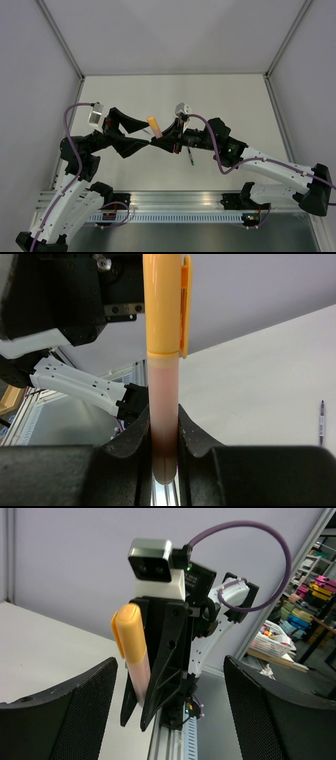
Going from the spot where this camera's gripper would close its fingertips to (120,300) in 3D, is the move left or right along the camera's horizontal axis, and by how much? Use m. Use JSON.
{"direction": "left", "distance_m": 0.038}

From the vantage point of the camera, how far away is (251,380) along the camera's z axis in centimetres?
55.2

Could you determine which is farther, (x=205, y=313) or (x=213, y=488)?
(x=205, y=313)

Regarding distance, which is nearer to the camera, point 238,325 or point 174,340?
point 174,340

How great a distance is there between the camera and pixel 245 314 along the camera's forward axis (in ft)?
2.282

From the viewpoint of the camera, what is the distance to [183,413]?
0.124 meters

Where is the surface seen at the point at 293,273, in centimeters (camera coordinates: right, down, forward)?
(38.6, -32.7, 61.9)

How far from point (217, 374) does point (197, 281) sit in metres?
0.280

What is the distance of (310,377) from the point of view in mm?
500

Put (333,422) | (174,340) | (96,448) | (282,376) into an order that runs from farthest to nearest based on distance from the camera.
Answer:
(282,376) → (333,422) → (174,340) → (96,448)

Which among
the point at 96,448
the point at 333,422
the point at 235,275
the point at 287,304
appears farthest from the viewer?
the point at 287,304

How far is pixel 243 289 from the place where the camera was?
0.636m

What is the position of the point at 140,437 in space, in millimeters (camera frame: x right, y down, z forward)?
(-11, 24, 89)

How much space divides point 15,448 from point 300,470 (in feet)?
0.157

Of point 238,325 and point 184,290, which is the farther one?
point 238,325

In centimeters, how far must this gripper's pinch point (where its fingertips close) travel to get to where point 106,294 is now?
10.9

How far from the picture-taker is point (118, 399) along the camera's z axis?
1.417 feet

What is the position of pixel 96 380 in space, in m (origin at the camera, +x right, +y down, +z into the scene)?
(-0.154, 0.001, 0.447)

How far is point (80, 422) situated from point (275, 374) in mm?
593

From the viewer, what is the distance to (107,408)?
0.438 meters

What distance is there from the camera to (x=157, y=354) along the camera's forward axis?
0.082 meters

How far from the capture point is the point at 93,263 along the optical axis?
0.507ft

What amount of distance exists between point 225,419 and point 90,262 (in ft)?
1.444

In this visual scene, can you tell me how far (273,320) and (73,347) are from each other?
710 millimetres

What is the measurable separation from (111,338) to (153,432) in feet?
2.120

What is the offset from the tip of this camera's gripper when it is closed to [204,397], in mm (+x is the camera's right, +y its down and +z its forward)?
(105, 25, 417)

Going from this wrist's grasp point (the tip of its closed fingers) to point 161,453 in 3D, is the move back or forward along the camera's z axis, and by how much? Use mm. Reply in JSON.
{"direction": "back", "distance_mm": 44}
